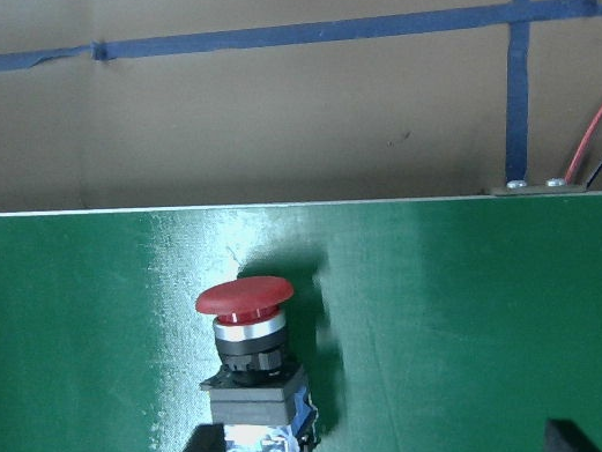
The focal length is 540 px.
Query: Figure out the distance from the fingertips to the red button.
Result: around 80 mm
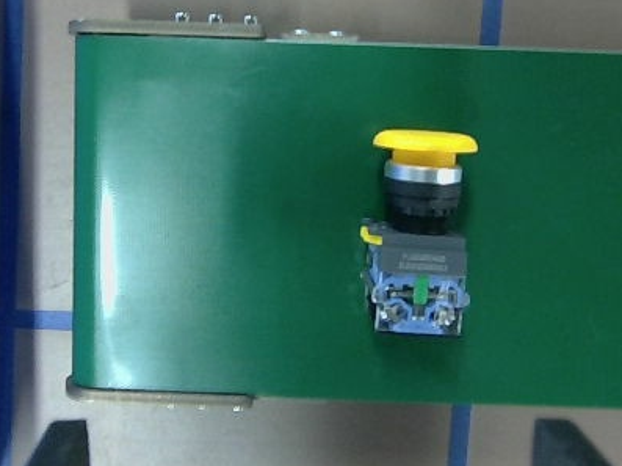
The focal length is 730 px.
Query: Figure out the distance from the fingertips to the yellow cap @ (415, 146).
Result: around 160 mm
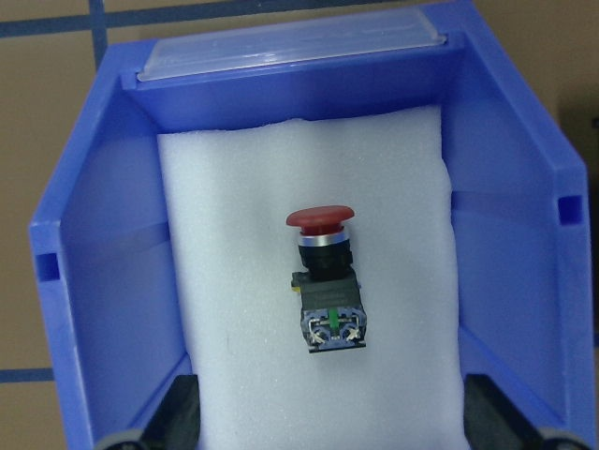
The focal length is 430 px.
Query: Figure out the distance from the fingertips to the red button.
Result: around 92 mm
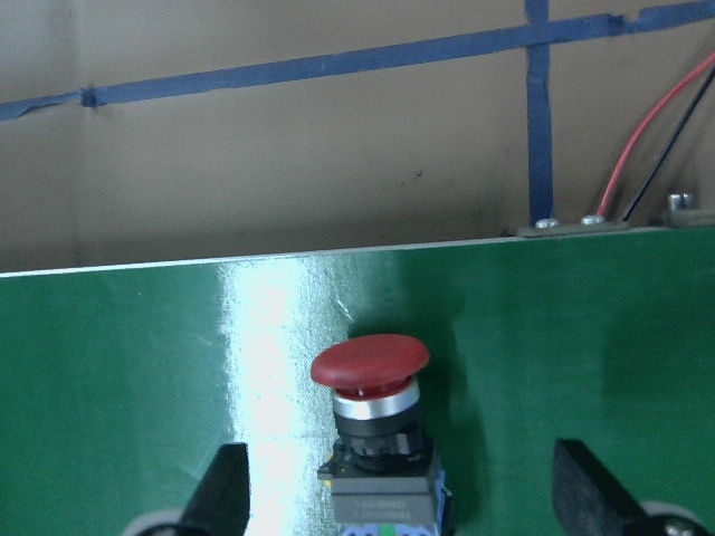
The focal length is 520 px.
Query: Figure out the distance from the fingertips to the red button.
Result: around 28 mm
